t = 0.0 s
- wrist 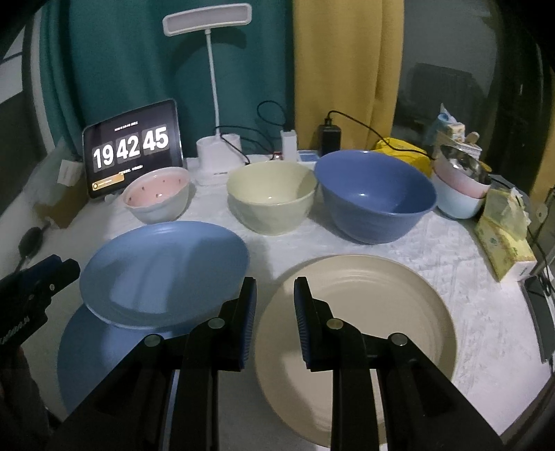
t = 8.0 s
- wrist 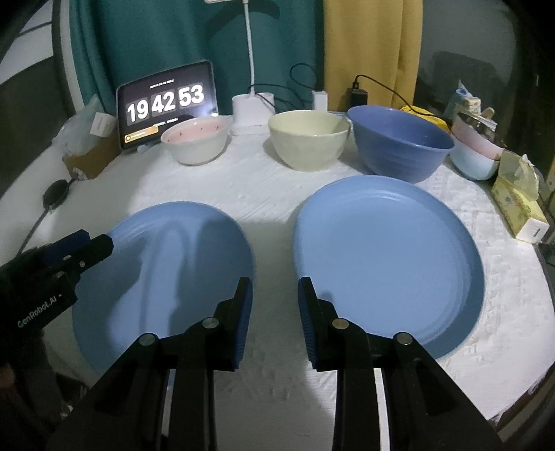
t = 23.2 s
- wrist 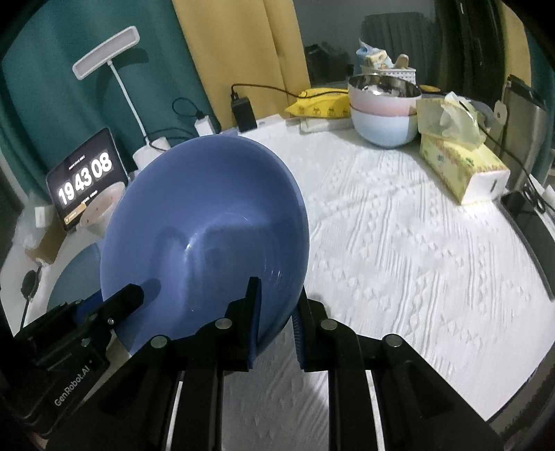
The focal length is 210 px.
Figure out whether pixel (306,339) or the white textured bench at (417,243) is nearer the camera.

pixel (306,339)

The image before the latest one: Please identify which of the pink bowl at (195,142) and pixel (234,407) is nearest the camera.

pixel (234,407)

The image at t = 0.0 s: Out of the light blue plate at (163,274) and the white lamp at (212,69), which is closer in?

the light blue plate

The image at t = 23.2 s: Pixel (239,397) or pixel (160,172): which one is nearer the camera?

pixel (239,397)

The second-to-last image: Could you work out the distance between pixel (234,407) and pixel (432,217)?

roughly 0.262 meters

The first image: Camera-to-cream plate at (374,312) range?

roughly 0.191 meters

